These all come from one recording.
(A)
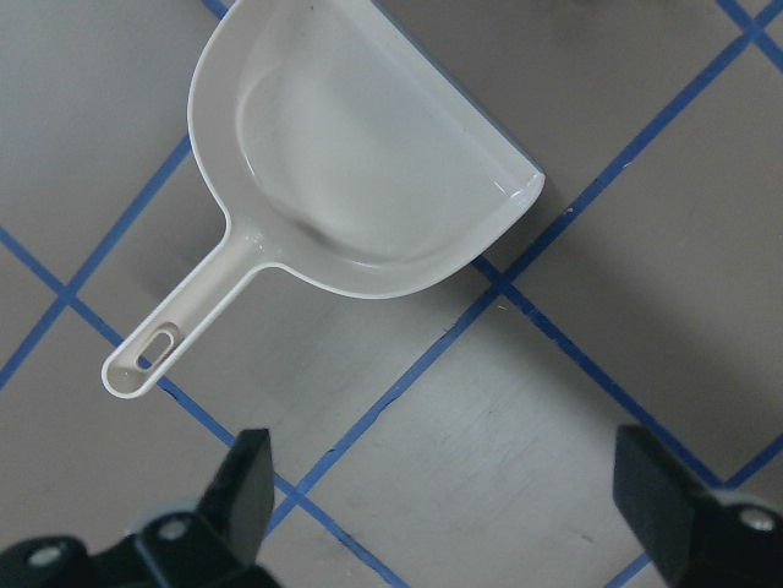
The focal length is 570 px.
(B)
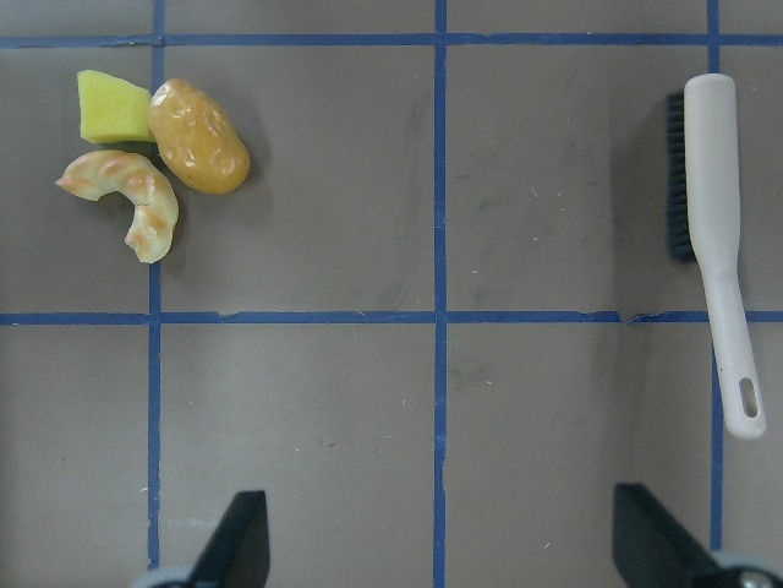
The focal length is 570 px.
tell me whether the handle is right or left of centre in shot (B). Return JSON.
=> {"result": "right"}
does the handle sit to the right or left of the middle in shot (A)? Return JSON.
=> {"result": "left"}
